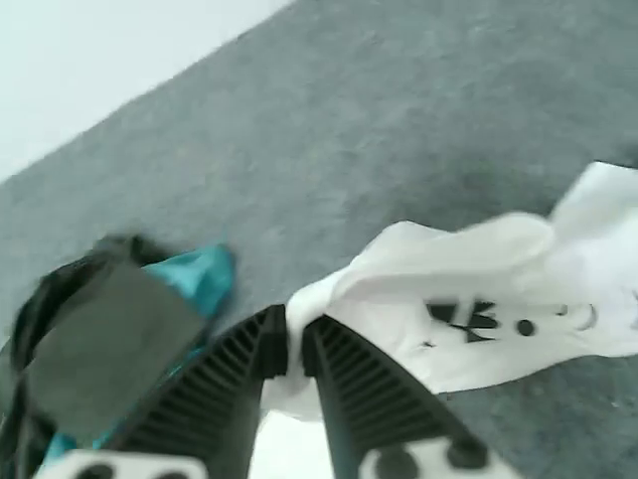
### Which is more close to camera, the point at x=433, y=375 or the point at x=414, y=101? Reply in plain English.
In the depth comparison of the point at x=433, y=375 and the point at x=414, y=101, the closer one is the point at x=433, y=375.

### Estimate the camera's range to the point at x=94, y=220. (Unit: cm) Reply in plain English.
The point at x=94, y=220 is at a depth of 40.4 cm.

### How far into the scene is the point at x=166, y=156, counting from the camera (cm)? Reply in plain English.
The camera is separated from the point at x=166, y=156 by 40.3 cm.

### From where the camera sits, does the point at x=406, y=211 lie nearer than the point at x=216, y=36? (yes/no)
Yes.

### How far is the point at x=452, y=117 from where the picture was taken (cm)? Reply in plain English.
The point at x=452, y=117 lies at roughly 33.7 cm from the camera.

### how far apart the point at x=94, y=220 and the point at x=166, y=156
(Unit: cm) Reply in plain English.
The segment joining the point at x=94, y=220 and the point at x=166, y=156 has a length of 8.6 cm.

